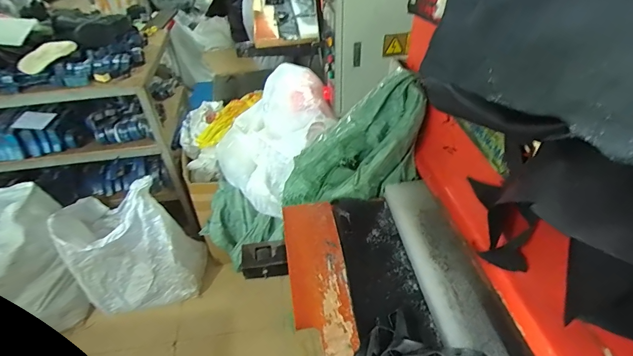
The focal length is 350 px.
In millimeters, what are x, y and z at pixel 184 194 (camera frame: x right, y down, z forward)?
(-601, 73, 1586)

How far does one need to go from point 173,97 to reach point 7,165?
65.4cm

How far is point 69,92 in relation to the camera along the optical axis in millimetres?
1059

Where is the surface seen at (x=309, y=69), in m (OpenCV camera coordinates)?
(-0.030, -0.450, 1.451)

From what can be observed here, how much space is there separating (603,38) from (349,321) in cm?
51.9

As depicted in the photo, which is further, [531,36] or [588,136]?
[531,36]

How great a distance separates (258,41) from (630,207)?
1433 mm

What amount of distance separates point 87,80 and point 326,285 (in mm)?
965

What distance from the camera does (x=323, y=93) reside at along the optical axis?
4.384 ft

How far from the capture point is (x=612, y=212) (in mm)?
290

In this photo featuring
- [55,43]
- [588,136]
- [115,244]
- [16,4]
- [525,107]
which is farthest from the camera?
[16,4]

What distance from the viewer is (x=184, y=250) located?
61.30 inches

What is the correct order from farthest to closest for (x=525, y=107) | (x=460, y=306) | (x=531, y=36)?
(x=460, y=306), (x=531, y=36), (x=525, y=107)

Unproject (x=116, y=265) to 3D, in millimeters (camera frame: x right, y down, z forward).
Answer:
(-810, 356, 1413)

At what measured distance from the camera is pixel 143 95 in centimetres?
119.3

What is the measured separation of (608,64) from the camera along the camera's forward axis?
345 millimetres

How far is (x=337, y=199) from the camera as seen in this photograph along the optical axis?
2.637 feet

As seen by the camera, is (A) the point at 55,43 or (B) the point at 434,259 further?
(A) the point at 55,43

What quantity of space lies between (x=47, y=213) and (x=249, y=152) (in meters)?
0.751

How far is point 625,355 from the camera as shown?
0.389 metres

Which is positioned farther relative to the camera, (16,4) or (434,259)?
(16,4)

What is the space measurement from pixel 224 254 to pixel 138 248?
418mm

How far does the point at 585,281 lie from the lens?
328mm
